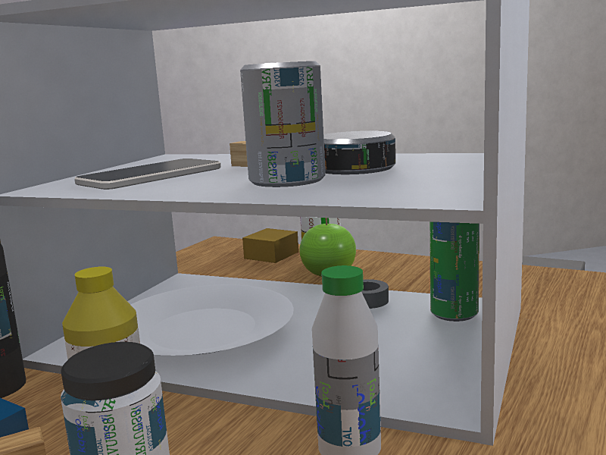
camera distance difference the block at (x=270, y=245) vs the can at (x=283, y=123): 41.4 cm.
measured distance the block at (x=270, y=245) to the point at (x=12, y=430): 51.2 cm.
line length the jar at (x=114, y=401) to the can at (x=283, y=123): 27.9 cm.
